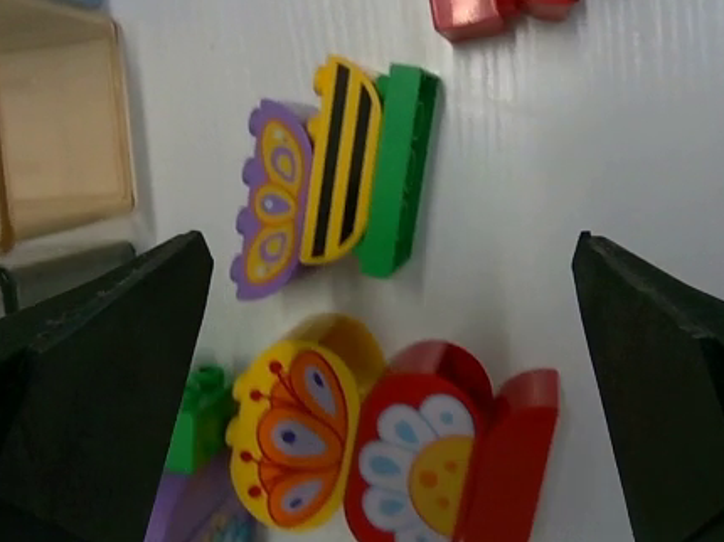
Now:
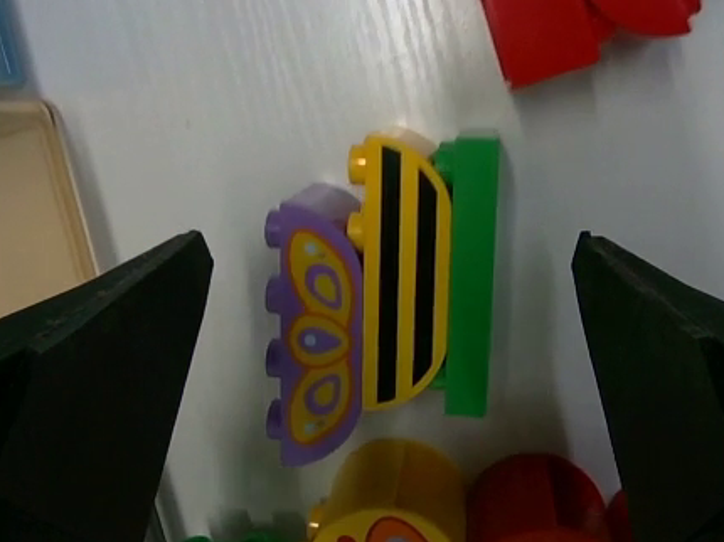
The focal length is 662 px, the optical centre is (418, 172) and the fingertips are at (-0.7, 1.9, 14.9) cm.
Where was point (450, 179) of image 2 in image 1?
[383, 93]
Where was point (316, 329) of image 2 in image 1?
[274, 196]
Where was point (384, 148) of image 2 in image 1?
[339, 65]
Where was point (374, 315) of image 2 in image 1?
[317, 189]
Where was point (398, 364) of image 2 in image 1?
[329, 229]
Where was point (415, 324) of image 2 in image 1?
[345, 200]
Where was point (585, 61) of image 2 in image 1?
[491, 20]
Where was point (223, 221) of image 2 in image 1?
[228, 124]
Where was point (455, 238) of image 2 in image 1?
[382, 139]
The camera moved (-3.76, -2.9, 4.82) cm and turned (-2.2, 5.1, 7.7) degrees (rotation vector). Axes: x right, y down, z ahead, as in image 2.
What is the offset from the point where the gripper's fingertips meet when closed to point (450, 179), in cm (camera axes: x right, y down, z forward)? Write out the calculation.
Same point in image 1: (383, 93)
Lens distortion: small
Corrected for the turn = (383, 93) rotated by (2.2, -5.1, -7.7) degrees = (311, 76)
Parallax in x = 311 - 450 = -139 px
Pixels from centre = 311 - 418 = -107 px
Depth = (focal length * move right - pixels from centre * move ahead) / parallax = (662 * (-3.76) - (-107) * 4.82) / (-139) = (-2489.12 - (-515.74)) / (-139) = -1973.38 / (-139) = 14.2 cm
Right of the camera = (x - centre x) * depth / focal length = (450 - 418) * 14.2 / 662 = 0.7 cm
Down from the camera = (y - centre y) * depth / focal length = (179 - 172) * 14.2 / 662 = 0.2 cm
From the fingertips = (right, down, depth) - fingertips = (0.7, 0.2, 14.2) - (-0.7, 1.9, 14.9) = (1.4, -1.7, -0.7) cm
Between the fingers? maybe
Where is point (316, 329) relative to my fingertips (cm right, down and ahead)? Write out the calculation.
Same point in image 1: (274, 196)
Lens distortion: small
Corrected for the turn = (274, 196) rotated by (2.2, -5.1, -7.7) degrees = (214, 194)
Parallax in y = 194 - 329 = -135 px
Pixels from centre = 194 - 172 = 22 px
Depth = (focal length * move down - pixels from centre * move ahead) / parallax = (662 * (-2.9) - 22 * 4.82) / (-135) = (-1919.8 - 106.04) / (-135) = -2025.84 / (-135) = 15.0 cm
Right of the camera = (x - centre x) * depth / focal length = (316 - 418) * 15.0 / 662 = -2.3 cm
Down from the camera = (y - centre y) * depth / focal length = (329 - 172) * 15.0 / 662 = 3.6 cm
From the fingertips = (right, down, depth) - fingertips = (-2.3, 3.6, 15.0) - (-0.7, 1.9, 14.9) = (-1.6, 1.7, 0.1) cm
Between the fingers? maybe
